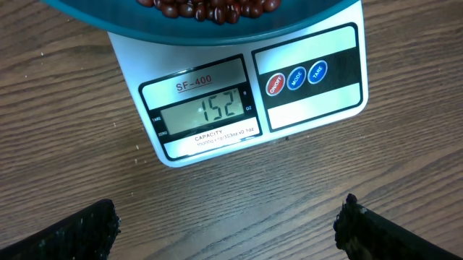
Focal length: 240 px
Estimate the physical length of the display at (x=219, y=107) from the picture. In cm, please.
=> 5
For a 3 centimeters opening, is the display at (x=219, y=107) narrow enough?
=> Yep
